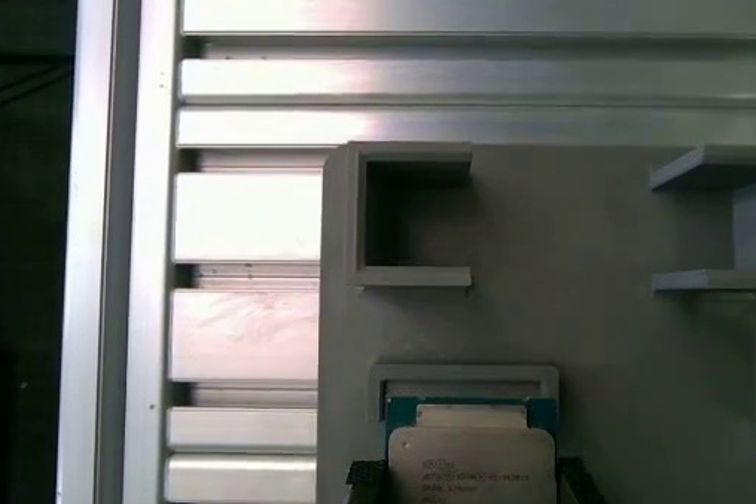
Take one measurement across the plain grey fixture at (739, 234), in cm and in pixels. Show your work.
Actual span ≈ 3.8 cm
Edge pixels: (738, 147), (740, 288)
Span in the image = sqrt((740 - 738)^2 + (288 - 147)^2) = 141 px
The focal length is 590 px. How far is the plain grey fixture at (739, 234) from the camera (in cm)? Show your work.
Distance from the camera = focal length * actual span / span in the image = 590 * 3.8 / 141 = 15.9 cm
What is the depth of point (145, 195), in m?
0.20
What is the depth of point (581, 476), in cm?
14.5
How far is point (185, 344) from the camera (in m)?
0.20
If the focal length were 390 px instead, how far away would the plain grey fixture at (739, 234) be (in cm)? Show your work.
Distance from the camera = focal length * actual span / span in the image = 390 * 3.8 / 141 = 10.5 cm
